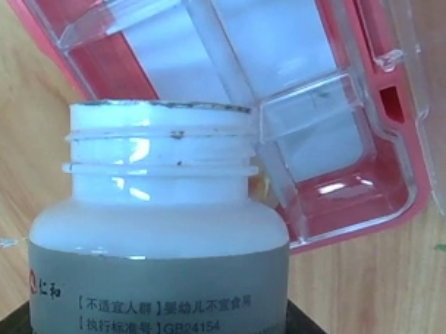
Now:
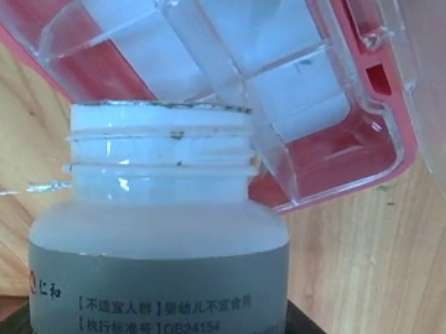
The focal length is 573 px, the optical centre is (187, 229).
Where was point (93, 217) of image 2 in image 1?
moved
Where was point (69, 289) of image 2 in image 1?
moved
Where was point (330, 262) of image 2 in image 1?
out of view
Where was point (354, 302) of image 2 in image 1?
out of view
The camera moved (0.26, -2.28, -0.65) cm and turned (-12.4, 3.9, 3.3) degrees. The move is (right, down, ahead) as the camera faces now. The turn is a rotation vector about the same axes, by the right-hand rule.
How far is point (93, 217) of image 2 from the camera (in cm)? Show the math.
Same point in image 1: it moved, so can't triangulate
Depth by eye ≈ 9.6 cm
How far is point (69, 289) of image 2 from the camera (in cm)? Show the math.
Same point in image 1: it moved, so can't triangulate
Depth by eye ≈ 9.5 cm
